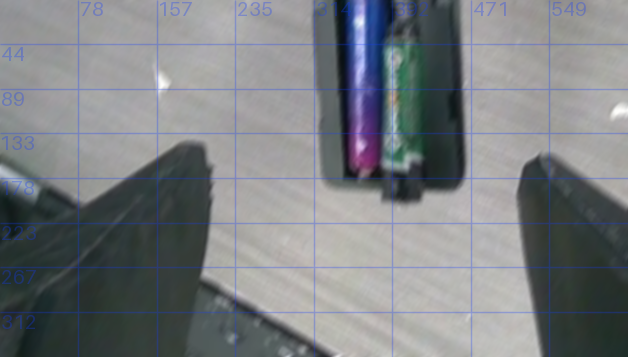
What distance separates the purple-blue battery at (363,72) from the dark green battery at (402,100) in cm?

Approx. 1.3 centimetres.

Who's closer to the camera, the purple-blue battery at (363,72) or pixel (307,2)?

The purple-blue battery at (363,72).

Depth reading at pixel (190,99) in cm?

Approx. 49.1 centimetres.

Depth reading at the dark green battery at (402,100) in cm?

Approx. 18.3 centimetres.

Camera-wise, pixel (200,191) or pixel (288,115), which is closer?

Pixel (200,191).

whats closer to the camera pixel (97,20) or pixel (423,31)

Pixel (423,31).

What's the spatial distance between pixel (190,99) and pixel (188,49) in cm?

Approx. 3.1 centimetres.

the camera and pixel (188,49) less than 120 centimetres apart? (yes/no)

Yes.

